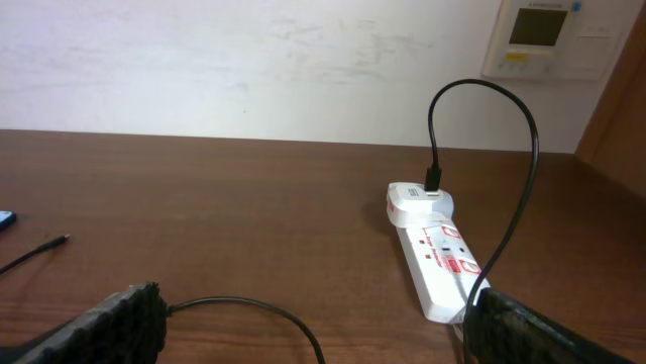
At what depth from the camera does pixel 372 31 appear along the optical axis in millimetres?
533

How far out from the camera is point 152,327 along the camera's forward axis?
90 mm

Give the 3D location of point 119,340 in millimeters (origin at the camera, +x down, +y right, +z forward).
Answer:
(38, -47, 77)

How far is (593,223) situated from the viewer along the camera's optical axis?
0.444m

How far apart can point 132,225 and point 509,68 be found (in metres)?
0.618

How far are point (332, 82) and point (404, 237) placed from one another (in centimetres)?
32.2

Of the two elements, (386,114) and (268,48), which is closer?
(268,48)

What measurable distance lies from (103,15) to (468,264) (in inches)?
24.52

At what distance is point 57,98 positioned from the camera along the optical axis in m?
0.570

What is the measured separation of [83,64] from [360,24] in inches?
18.35

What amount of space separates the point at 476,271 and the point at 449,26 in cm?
40.6

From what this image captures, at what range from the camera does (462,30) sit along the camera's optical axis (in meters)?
0.535

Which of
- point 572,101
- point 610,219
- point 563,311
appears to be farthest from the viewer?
point 572,101

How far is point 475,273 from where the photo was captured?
1.025 ft

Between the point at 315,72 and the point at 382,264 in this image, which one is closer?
the point at 382,264

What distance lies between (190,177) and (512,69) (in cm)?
55.7

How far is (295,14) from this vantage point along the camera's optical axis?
20.37 inches

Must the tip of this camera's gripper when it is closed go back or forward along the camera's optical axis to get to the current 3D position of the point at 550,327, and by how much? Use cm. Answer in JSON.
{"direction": "back", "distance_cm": 2.8}

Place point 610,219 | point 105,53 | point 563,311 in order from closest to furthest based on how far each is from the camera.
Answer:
point 563,311, point 610,219, point 105,53

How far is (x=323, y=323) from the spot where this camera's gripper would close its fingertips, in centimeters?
20.9

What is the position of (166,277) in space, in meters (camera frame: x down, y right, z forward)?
(0.094, -0.150, 0.318)

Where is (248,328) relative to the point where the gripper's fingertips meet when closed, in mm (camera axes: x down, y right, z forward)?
(89, -60, 181)

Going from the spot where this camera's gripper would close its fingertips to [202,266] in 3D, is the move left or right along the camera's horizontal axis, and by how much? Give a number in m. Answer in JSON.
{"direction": "left", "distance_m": 0.120}

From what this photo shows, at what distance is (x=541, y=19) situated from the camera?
51.4 cm

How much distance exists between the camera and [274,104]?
0.589 metres

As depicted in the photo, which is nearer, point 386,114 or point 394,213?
point 394,213

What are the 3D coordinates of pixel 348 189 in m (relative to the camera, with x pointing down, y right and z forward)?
(0.013, 0.042, 0.482)
